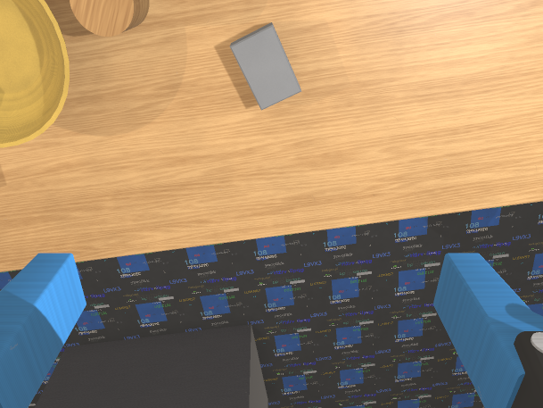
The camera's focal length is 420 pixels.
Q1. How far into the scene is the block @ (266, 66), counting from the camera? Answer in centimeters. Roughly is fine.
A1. 29 centimeters

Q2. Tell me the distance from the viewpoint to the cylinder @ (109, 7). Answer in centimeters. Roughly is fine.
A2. 25 centimeters

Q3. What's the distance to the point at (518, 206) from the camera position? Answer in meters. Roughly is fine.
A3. 1.32 meters

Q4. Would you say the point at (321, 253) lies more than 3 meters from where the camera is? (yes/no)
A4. No

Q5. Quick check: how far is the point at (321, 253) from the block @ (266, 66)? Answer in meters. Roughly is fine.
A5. 1.14 meters

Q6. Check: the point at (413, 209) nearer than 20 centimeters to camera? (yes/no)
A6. No

